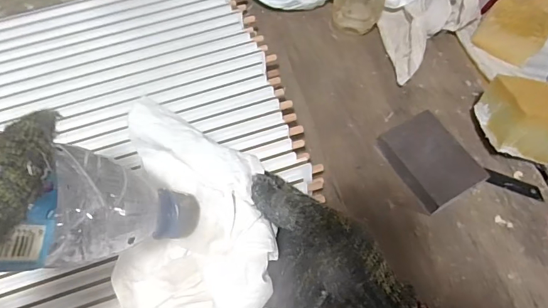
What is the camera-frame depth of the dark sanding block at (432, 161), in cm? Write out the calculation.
Edge pixels: (401, 123), (460, 195)
True size parallel to the image plane ≈ 10.2 cm
Size in pixels = √((460 − 401)² + (195 − 123)²) = 93 px
Focal length ≈ 410 px
Distance = focal length × true size / size in pixels = 410 × 10.2 / 93 = 45.0 cm
